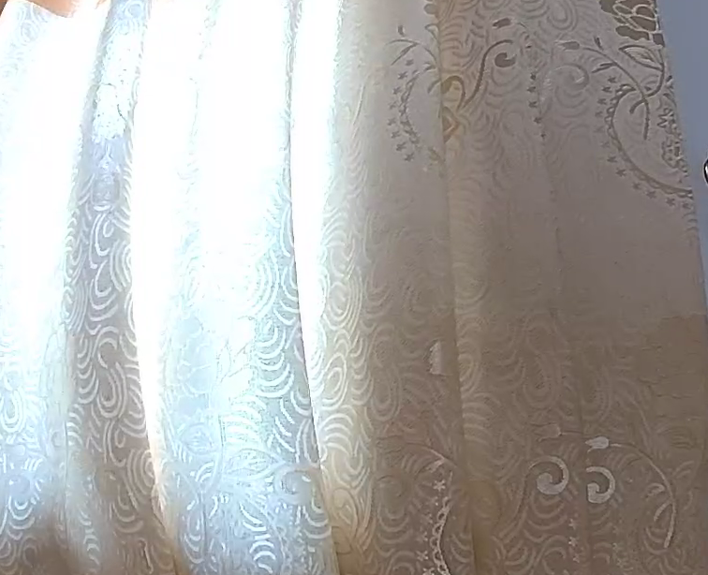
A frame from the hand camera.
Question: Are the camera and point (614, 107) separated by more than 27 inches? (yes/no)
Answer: No.

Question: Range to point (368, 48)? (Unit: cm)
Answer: 48.9 centimetres.

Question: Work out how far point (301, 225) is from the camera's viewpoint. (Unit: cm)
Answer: 47.3 centimetres.

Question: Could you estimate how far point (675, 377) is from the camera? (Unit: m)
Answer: 0.399 metres.

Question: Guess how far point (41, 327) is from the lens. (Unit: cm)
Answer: 51.0 centimetres.

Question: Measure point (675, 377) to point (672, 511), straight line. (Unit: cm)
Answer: 11.1 centimetres.

